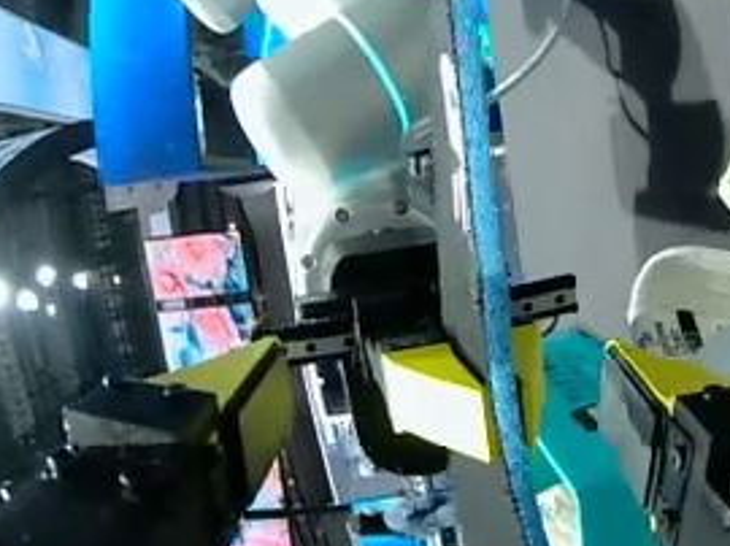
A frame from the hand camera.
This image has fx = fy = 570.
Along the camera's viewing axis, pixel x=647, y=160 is 0.46 metres out.
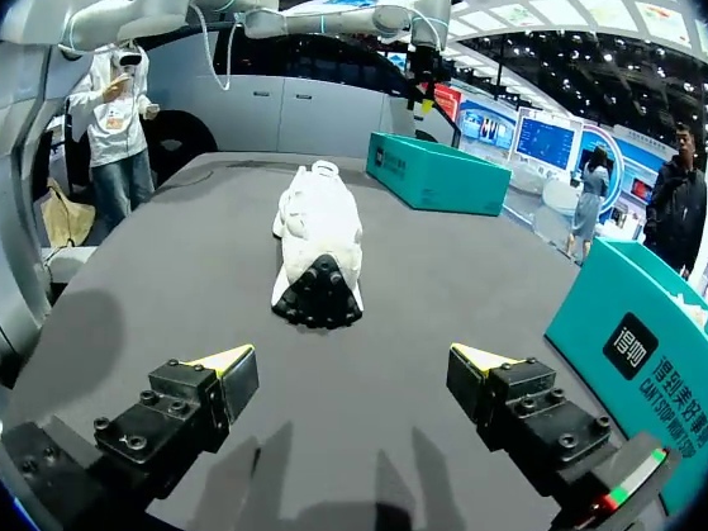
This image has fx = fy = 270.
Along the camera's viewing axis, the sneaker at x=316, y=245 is 0.22 metres out.
